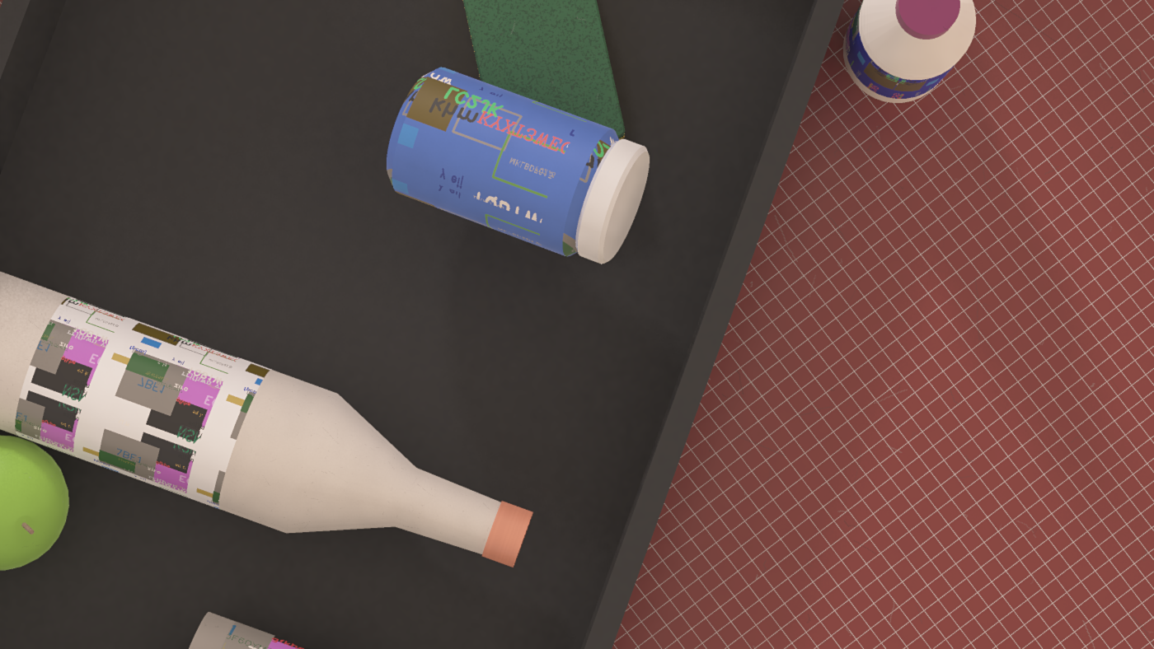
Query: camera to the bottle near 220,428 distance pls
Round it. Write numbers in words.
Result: one hundred thirty-five centimetres
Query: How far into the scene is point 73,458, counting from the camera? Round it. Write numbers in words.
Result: one hundred forty-three centimetres
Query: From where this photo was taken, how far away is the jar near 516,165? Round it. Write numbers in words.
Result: one hundred thirty-three centimetres
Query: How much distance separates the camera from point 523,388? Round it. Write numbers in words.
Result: one hundred forty-three centimetres
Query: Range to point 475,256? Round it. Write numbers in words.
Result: one hundred forty-four centimetres
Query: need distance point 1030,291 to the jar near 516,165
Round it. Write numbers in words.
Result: thirty centimetres
